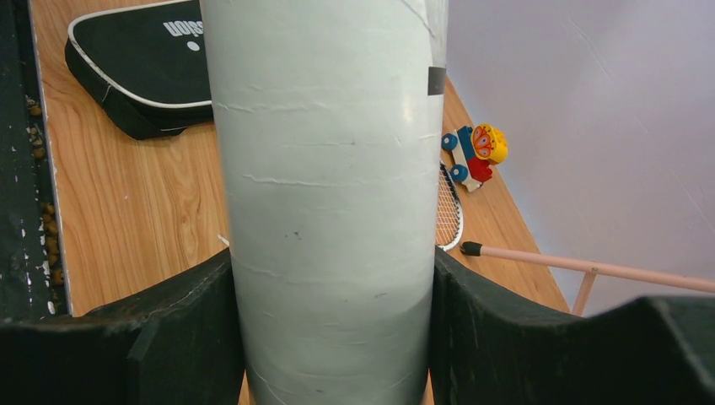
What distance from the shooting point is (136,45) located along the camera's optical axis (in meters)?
0.29

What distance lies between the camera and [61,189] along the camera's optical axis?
23.1 cm

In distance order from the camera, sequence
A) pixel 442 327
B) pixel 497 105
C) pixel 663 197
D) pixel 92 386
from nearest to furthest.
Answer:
pixel 92 386 → pixel 442 327 → pixel 663 197 → pixel 497 105

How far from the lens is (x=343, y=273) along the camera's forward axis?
0.268 ft

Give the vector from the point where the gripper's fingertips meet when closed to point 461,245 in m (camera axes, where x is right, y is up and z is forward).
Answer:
(0.158, -0.046, 0.362)

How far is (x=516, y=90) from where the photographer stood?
723 millimetres

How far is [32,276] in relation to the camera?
0.20m

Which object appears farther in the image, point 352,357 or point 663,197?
point 663,197

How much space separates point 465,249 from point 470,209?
102 mm

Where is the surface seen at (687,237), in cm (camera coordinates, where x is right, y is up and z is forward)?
(52.3, -5.8, 56.2)

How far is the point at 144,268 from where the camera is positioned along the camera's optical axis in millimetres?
241

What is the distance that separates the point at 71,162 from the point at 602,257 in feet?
2.50

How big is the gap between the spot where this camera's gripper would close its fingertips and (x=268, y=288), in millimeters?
65

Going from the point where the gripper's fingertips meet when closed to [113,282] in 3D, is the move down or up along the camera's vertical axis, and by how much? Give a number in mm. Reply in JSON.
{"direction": "down", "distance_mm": 34}

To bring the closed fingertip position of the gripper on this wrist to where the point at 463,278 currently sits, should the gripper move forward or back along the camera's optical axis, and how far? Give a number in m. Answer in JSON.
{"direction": "back", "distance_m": 0.055}

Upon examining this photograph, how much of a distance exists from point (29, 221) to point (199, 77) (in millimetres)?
167

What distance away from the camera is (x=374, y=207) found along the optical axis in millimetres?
79

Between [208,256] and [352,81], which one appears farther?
[208,256]

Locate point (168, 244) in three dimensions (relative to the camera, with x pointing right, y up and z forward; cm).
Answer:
(-13.3, -3.1, 25.8)

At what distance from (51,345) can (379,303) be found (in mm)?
60

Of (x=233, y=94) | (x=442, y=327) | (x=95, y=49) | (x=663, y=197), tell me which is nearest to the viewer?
(x=233, y=94)

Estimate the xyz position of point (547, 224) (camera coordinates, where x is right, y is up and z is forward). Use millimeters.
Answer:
(376, -47, 698)

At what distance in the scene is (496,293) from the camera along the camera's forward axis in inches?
3.38

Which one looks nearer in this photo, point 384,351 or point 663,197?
point 384,351

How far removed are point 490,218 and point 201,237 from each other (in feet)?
1.59

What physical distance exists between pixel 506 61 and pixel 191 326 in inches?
31.52

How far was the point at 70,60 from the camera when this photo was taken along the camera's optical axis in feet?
0.86
